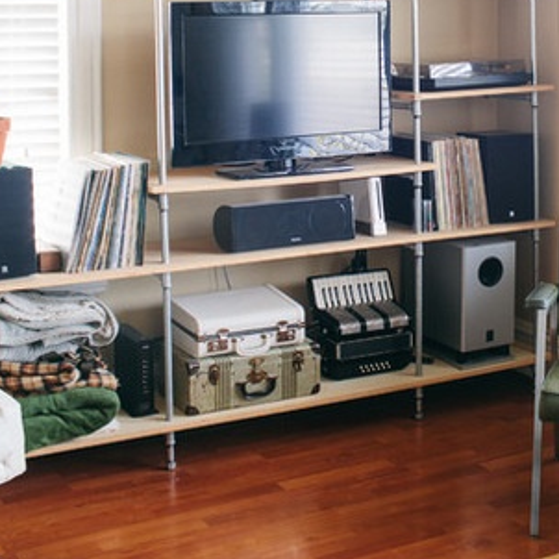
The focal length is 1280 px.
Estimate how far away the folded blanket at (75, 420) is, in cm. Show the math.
Edges: (22, 423), (119, 408)
True size ≈ 27.4 cm
Size in the image = √((119 − 22)² + (423 − 408)²) = 98 px
Distance = focal length × true size ÷ size in the image = 1280 × 27.4 ÷ 98 = 357.9 cm
